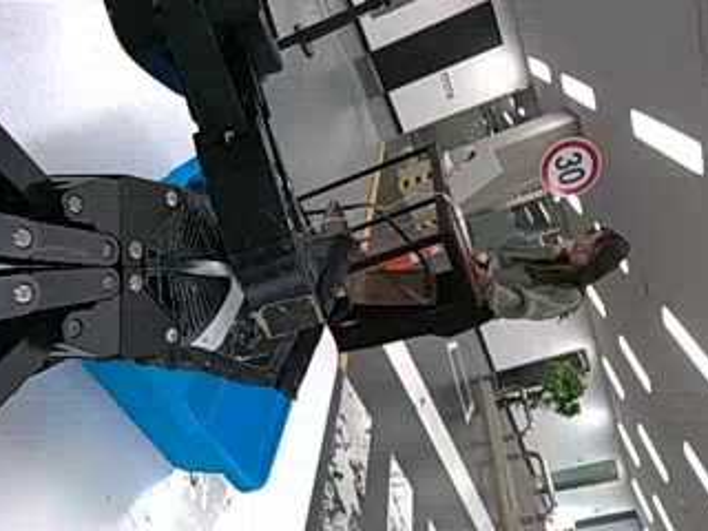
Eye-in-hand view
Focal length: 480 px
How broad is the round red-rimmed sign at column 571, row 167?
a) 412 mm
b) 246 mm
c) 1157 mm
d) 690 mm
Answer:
a
